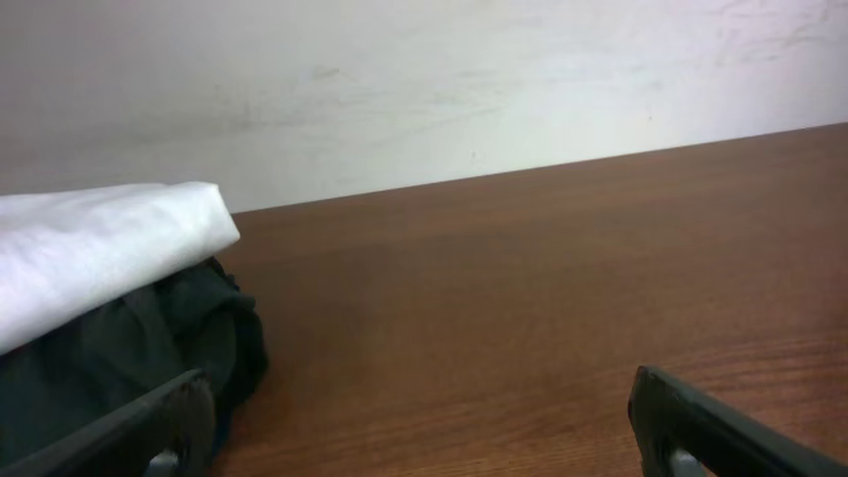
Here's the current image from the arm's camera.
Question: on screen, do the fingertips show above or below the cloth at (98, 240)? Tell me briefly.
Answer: The fingertips appear below the cloth at (98, 240) in the shot.

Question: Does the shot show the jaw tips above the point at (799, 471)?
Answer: Yes.

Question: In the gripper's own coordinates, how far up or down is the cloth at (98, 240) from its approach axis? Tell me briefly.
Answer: Move the gripper 0.024 metres down.

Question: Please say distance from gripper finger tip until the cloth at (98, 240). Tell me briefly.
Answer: The cloth at (98, 240) lies roughly 0.209 metres from the fingertips.

